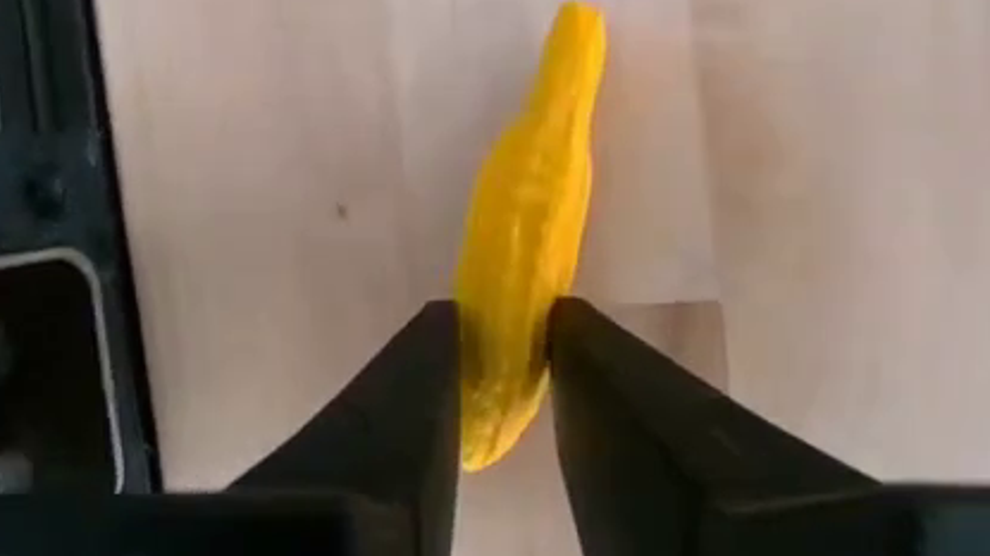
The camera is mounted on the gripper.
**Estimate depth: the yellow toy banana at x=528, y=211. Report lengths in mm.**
102

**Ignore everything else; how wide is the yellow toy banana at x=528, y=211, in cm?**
1.5

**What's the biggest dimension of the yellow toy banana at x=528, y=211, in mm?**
65

